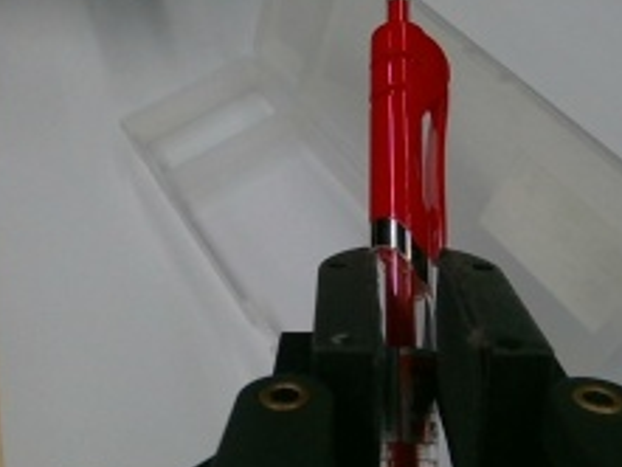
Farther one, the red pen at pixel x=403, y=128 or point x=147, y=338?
point x=147, y=338
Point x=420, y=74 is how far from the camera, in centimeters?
10
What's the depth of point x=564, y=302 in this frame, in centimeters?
19
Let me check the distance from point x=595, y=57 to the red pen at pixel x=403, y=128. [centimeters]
25
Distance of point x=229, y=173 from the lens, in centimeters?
29
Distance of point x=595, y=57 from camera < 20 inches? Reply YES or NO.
YES.
